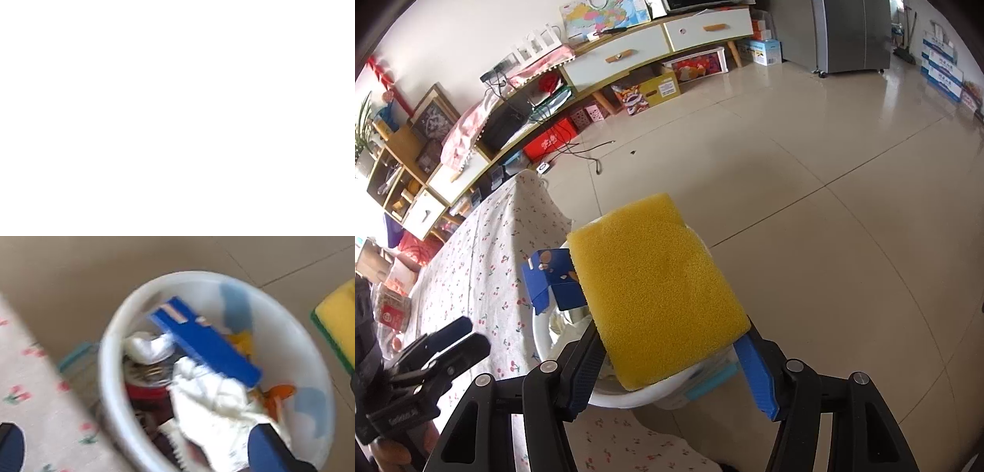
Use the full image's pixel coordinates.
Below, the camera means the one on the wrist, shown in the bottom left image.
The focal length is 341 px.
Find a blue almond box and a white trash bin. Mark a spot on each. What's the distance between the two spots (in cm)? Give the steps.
Blue almond box: at (207, 341), depth ~ 17.6 cm
White trash bin: at (318, 380), depth ~ 25.1 cm
Gap in the image plane ~ 11.8 cm
Depth gap = 25.1 - 17.6 = 7.5 cm
Total distance = sqrt(gap in the image plane**2 + depth gap**2) = sqrt(11.8**2 + 7.5**2) = 14.0 cm
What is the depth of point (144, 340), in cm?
23.0
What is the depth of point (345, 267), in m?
1.008
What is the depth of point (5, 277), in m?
0.597
